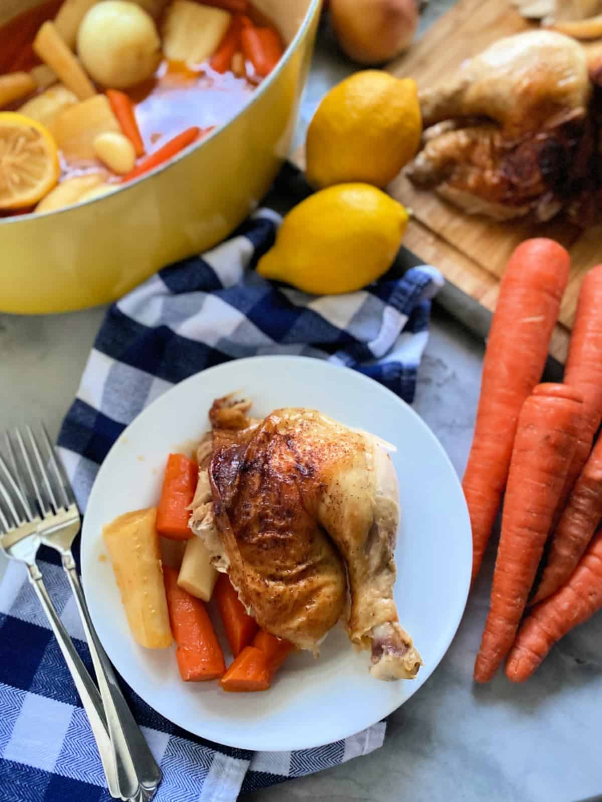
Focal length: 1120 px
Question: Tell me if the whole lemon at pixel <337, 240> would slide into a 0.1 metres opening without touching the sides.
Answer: Yes

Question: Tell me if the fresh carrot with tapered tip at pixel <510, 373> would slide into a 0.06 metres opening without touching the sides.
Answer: Yes

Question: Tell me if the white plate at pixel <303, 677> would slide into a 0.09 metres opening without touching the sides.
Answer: No

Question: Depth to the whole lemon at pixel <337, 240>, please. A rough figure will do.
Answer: About 61 centimetres

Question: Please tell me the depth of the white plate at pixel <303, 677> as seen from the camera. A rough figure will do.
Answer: About 55 centimetres

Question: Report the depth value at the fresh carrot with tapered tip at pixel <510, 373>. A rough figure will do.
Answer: About 62 centimetres

